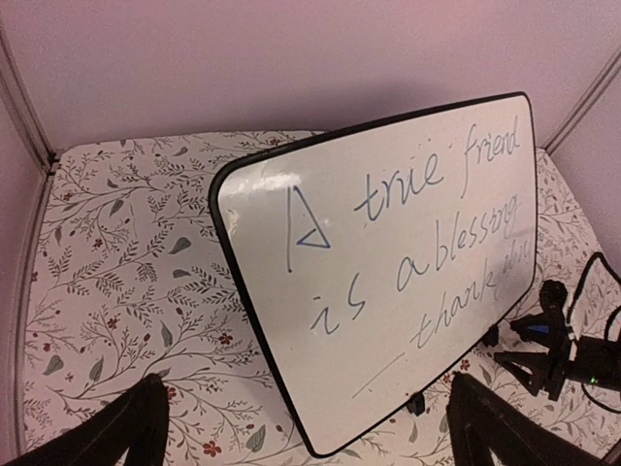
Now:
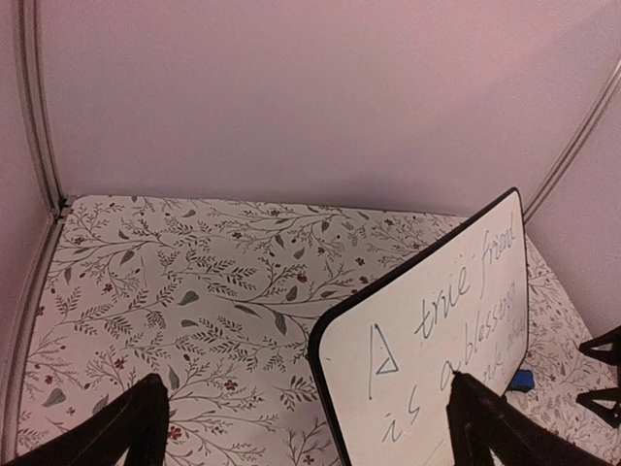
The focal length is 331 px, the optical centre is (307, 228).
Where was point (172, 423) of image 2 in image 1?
[166, 383]
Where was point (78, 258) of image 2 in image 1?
[67, 215]
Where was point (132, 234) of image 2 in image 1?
[121, 181]
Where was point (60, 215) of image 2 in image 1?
[50, 171]
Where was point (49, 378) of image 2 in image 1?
[47, 345]
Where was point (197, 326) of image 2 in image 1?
[189, 276]
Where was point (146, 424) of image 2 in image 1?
on the gripper
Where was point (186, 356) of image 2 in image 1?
[179, 310]
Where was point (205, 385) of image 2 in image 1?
[198, 340]
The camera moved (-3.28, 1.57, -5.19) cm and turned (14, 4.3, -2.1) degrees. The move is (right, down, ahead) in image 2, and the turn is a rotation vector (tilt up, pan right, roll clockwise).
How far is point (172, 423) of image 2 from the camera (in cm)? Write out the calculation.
Same point in image 1: (166, 383)
Lens distortion: too large to triangulate
Depth ≈ 30.3 cm
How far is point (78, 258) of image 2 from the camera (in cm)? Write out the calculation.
Same point in image 1: (67, 215)
Lens distortion: too large to triangulate
Depth ≈ 40.9 cm
